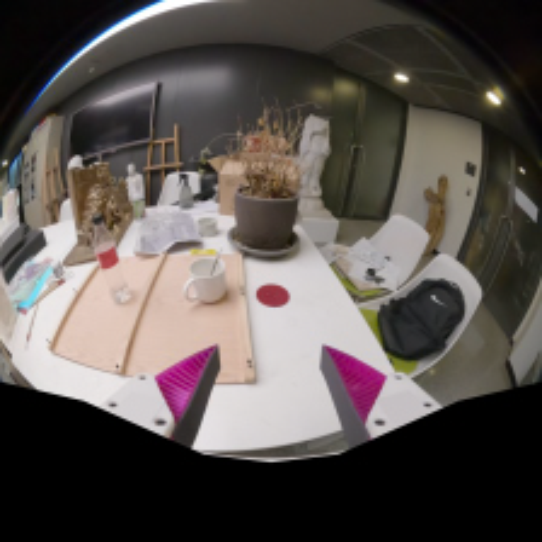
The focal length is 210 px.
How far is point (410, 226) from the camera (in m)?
1.141
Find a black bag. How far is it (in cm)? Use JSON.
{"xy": [414, 325], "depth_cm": 73.8}
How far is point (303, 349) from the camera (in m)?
0.431
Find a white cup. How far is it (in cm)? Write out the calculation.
Pixel: (209, 289)
Edge pixels: (189, 279), (223, 279)
Apparent size = 223 - 189 = 34 px
Actual size ≈ 7.9 cm
Depth = focal length · actual size / apparent size = 210 · 7.9 / 34 = 48.8 cm
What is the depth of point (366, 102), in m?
2.247
